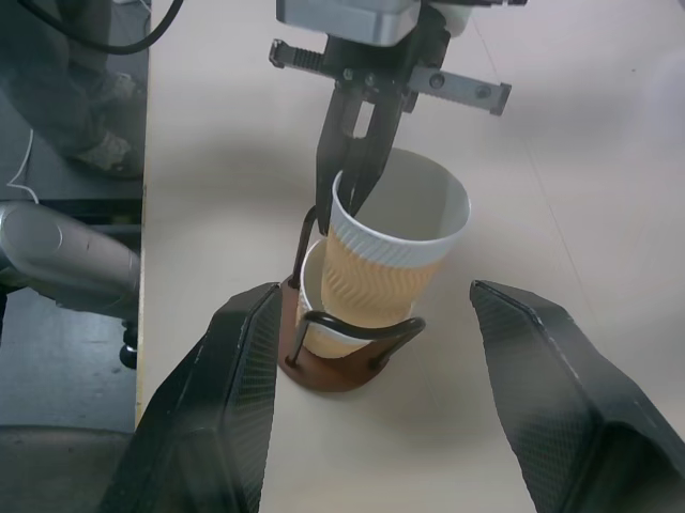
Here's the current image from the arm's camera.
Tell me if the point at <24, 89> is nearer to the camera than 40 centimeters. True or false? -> False.
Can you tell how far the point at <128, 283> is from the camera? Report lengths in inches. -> I'd estimate 20.1 inches.
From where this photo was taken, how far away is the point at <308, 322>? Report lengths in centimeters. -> Approximately 25.2 centimeters.
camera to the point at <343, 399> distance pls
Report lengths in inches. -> Its depth is about 12.6 inches.
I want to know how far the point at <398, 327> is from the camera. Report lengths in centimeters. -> About 23.8 centimeters from the camera.
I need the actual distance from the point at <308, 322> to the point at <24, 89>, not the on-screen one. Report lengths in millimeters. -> Approximately 1002 millimeters.
